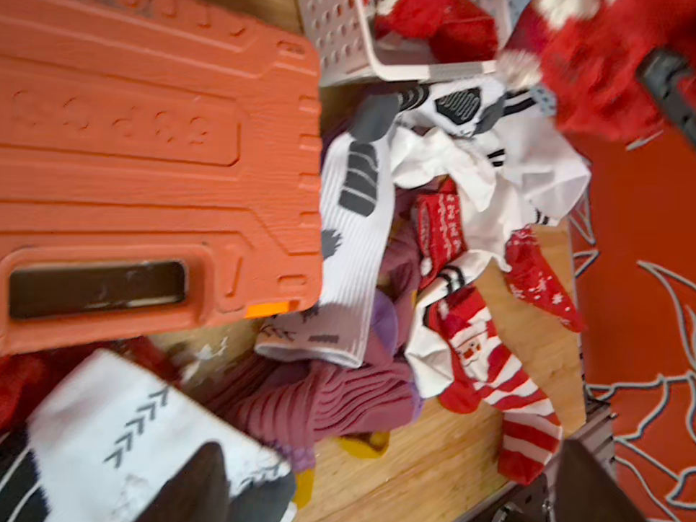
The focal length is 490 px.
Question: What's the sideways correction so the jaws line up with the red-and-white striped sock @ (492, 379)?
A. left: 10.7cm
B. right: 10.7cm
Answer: B

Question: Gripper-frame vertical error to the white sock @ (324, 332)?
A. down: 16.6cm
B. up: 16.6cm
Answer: A

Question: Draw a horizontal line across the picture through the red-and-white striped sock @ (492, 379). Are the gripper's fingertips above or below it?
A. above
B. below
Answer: B

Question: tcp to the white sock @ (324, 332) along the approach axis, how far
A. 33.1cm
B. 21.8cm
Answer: B

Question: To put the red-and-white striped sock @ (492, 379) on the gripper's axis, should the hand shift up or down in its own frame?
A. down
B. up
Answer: A

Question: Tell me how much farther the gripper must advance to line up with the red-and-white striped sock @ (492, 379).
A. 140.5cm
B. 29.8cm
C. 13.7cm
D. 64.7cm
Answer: B

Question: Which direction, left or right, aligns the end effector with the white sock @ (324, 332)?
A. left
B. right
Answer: A

